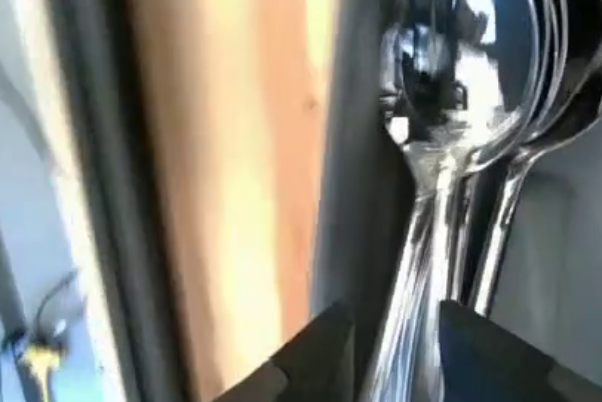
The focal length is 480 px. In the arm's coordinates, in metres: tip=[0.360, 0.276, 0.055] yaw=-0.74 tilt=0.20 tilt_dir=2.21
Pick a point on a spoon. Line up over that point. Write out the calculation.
Spoon: pixel (423, 260)
Where the gripper would land: (417, 264)
Gap right in the image ≈ 0.001 m
Gap up in the image ≈ 0.001 m
Image right, in the arm's axes = (cos(yaw), sin(yaw)) = (cos(-0.74), sin(-0.74)) = (0.738, -0.674)
Image up, in the arm's axes = (-sin(yaw), cos(yaw)) = (0.674, 0.738)
Move = gap right · image right + gap up · image up = 0.001 · (0.738, -0.674) + 0.001 · (0.674, 0.738) = (0.001, 0.000) m
Goal = tip + move = (0.360, 0.276) + (0.001, 0.000) = (0.361, 0.276) m
Length of the move = √(0.001² + 0.000²) = 0.001 m
Lined up to begin with (within 0.02 m)? 0.001 < 0.02, so yes
